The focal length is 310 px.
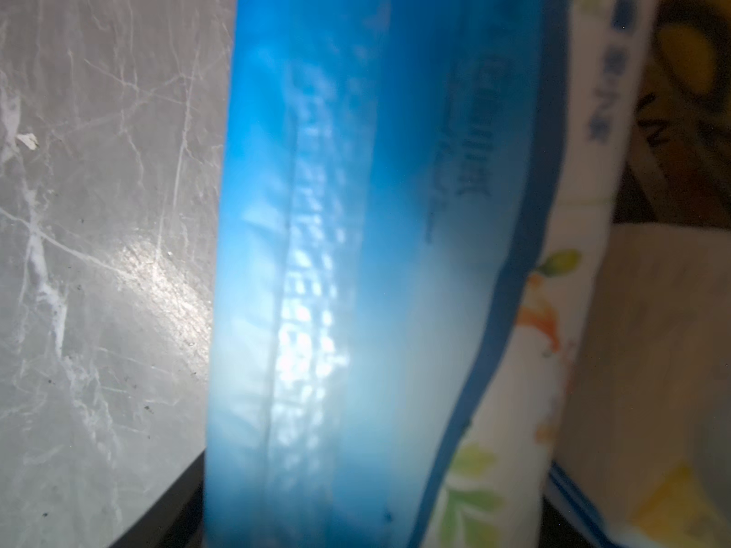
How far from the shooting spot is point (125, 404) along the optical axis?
13.8cm

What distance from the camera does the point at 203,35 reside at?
0.120 meters

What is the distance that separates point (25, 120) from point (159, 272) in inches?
2.97

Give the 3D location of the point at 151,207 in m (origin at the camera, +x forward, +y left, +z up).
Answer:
(0.127, 0.092, 0.027)

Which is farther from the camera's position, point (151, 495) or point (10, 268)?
point (151, 495)

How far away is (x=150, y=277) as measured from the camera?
13.1 cm

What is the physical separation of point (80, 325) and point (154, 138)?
84mm

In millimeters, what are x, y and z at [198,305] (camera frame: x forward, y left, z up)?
(135, 75, -13)

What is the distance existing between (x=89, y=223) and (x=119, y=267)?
0.020 metres

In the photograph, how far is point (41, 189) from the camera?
0.121 meters

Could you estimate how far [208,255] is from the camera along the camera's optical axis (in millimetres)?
133

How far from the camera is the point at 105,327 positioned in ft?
0.433

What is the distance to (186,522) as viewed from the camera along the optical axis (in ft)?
0.200

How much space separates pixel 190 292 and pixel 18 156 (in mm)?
84

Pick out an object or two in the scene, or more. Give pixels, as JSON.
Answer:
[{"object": "blue pack", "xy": [351, 283]}]

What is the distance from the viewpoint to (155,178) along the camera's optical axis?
0.412ft
